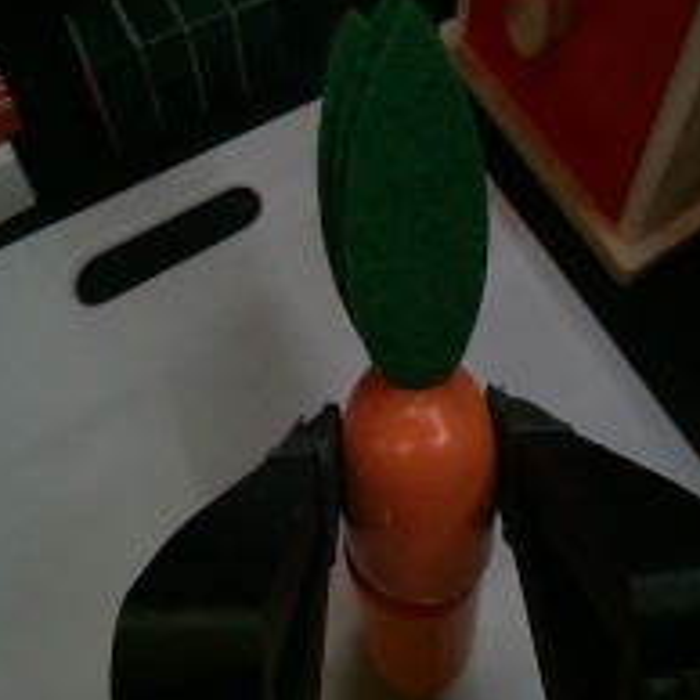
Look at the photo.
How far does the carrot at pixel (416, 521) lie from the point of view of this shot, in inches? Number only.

4.6

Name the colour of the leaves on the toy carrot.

Dark green

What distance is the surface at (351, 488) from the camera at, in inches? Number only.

4.9

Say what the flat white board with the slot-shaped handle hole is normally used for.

Cutting food on

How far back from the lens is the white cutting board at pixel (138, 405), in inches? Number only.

9.0

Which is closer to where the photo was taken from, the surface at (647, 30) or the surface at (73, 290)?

surface at (647, 30)

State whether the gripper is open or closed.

The gripper is closed around a toy carrot.

